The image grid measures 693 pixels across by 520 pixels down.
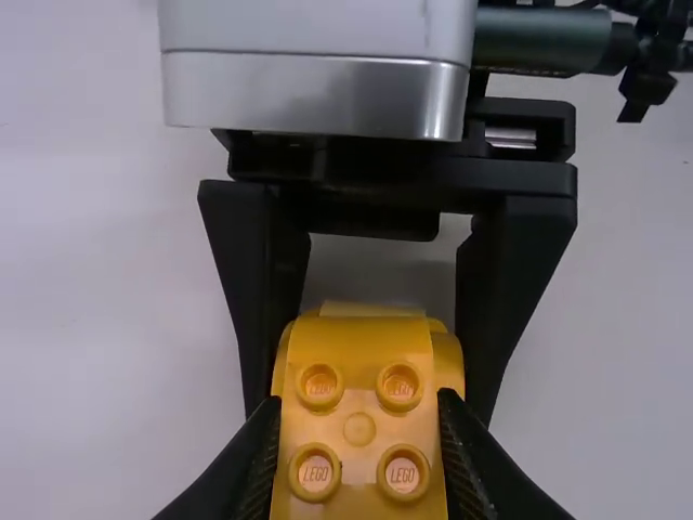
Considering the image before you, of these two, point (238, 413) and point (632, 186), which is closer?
point (238, 413)

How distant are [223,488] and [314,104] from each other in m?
0.061

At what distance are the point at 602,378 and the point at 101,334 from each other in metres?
0.189

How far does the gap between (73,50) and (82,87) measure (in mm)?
53

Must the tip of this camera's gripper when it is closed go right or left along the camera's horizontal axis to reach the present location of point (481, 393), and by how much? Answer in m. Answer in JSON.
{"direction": "right", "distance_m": 0.034}

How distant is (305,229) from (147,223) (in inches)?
3.76

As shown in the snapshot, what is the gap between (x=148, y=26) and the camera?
0.315 metres

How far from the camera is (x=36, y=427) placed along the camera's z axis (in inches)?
5.54

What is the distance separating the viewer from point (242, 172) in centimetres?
11.0

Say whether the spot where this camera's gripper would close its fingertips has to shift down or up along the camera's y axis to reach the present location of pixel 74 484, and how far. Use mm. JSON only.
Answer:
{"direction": "down", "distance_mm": 34}

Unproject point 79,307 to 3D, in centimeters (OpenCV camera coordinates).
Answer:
(-11.1, 1.7, 16.9)

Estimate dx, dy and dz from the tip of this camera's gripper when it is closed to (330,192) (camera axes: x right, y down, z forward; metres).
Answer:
(-0.007, -0.054, 0.023)

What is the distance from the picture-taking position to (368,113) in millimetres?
69

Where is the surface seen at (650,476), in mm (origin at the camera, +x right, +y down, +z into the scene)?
(94, 68, 134)

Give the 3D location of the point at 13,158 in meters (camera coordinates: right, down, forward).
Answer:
(-0.183, -0.056, 0.223)

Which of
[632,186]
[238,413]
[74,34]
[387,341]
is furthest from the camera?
[74,34]

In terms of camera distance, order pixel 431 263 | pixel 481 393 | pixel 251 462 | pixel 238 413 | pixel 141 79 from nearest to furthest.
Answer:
pixel 251 462, pixel 481 393, pixel 238 413, pixel 431 263, pixel 141 79

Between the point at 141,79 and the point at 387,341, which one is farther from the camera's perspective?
the point at 141,79

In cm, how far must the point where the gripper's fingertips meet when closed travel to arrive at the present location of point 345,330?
2.0

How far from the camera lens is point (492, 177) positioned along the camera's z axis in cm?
10.4

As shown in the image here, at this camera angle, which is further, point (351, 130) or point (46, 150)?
point (46, 150)

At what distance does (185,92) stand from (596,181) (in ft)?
0.693

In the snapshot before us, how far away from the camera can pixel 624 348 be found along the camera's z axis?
16.0 cm

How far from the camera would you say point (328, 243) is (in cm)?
19.0

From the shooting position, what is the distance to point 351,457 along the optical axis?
82mm

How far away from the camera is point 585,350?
0.525 ft

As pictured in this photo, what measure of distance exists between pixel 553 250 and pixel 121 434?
0.145 meters
